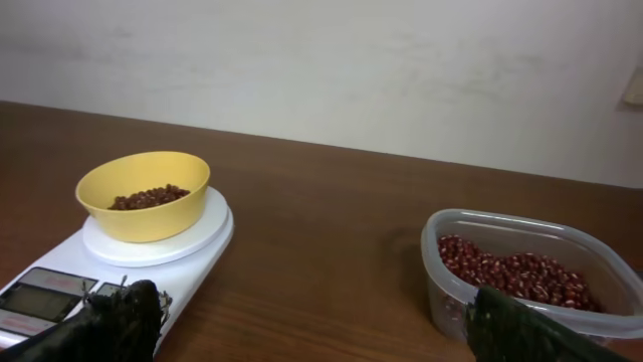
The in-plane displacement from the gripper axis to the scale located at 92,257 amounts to 21.5 cm left and 12.3 cm down.
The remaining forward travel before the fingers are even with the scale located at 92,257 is 17.5 cm.
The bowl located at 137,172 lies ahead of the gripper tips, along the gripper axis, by 26.2 cm.
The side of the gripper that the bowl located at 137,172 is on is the left.
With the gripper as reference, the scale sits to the left.
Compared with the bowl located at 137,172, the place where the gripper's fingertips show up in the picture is lower.
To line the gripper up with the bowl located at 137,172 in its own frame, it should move 20.6 cm left and 7.2 cm down.
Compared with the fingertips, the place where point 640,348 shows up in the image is lower.
